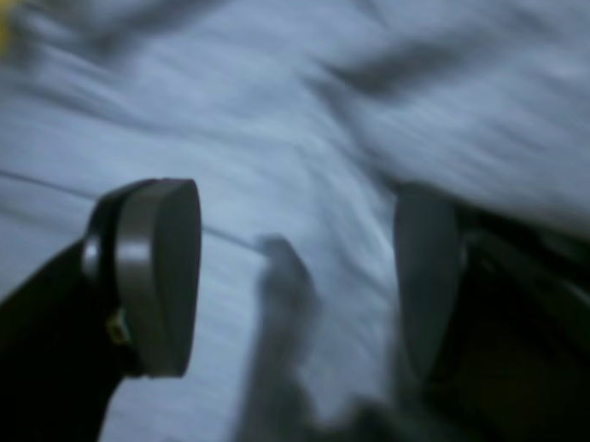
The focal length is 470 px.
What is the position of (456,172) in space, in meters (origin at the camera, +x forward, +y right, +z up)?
(0.176, 0.060, 0.018)

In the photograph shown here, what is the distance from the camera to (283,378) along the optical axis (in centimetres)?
17.6

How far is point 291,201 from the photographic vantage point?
193 millimetres

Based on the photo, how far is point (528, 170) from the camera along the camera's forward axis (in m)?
0.169

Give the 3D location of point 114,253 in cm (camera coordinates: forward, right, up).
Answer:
(8.1, -3.2, -0.6)

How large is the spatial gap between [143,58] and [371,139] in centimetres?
12.0

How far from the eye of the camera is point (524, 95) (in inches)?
6.87

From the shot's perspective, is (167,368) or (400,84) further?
(400,84)

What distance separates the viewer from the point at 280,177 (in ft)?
0.646

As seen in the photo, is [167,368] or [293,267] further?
[293,267]

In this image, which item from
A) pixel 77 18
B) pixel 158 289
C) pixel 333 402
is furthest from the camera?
pixel 77 18

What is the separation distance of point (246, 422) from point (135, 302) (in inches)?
4.41

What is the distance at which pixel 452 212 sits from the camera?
3.53 inches

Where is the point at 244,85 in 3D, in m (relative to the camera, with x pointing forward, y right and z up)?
(0.210, -0.023, 0.060)

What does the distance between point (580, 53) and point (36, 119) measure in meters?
0.244

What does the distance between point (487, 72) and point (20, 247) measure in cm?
22.1

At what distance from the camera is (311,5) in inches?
8.18

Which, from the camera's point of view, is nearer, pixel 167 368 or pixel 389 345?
pixel 167 368

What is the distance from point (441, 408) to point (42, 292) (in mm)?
135

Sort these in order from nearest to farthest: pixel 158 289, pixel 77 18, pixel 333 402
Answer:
pixel 158 289 < pixel 333 402 < pixel 77 18

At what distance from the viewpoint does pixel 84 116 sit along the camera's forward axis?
230mm

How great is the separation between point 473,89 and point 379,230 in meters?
0.064

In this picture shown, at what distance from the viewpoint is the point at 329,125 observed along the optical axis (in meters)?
0.195
